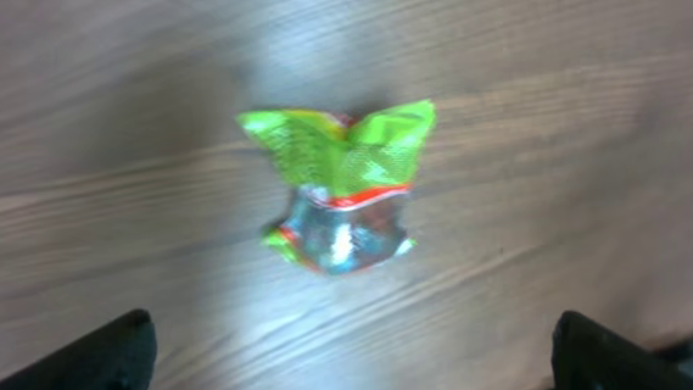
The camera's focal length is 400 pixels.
The direct distance between the small crumpled packet at <346, 193> and the spot at <564, 263> works out to 27 centimetres.
The camera is separated from the spot at <100, 104> by 27 centimetres.
Going straight from the spot at <604, 289> to the wooden table at <591, 118> covers 20 centimetres.
The spot at <286, 17> and the spot at <344, 98> sit about 7 centimetres from each other.
Of the small crumpled packet at <346, 193> and the wooden table at <591, 118>, the one farther from the camera is the wooden table.
From the viewpoint of this photo, the spot at <564, 263> is 41 centimetres away.
Comparing the spot at <604, 289> with the spot at <359, 23>, the nearer to the camera is the spot at <359, 23>.
The spot at <344, 98> sits 30 centimetres from the camera.
